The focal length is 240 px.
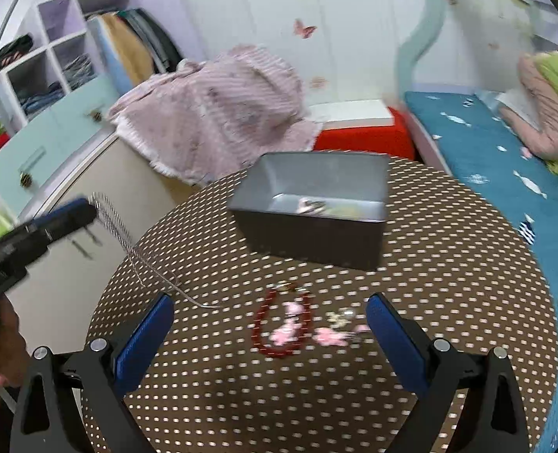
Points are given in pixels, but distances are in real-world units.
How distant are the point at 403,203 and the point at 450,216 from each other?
0.202ft

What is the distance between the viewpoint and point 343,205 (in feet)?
0.896

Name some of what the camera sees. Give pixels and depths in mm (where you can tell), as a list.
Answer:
- chain (121, 230)
- box (309, 215): 187 mm
- red bead bracelet (265, 336)

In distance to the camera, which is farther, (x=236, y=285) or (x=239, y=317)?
(x=236, y=285)

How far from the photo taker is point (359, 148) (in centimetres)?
115.6

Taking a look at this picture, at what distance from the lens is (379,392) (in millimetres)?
138

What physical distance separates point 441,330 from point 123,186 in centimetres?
108.0

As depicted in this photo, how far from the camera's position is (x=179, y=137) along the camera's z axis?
0.798 meters

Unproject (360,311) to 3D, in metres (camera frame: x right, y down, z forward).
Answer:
(0.070, 0.073, 0.190)

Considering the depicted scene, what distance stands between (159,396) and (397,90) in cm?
161.5

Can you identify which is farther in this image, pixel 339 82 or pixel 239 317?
pixel 339 82

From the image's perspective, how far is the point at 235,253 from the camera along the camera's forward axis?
271 millimetres

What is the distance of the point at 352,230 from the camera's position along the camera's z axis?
18.1cm

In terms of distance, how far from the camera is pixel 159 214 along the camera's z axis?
107.0 cm

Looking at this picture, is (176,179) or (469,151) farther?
(176,179)

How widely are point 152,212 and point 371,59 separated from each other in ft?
4.716

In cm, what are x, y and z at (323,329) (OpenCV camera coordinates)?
(3.7, 8.5, 18.4)

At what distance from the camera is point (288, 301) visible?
21.3 cm
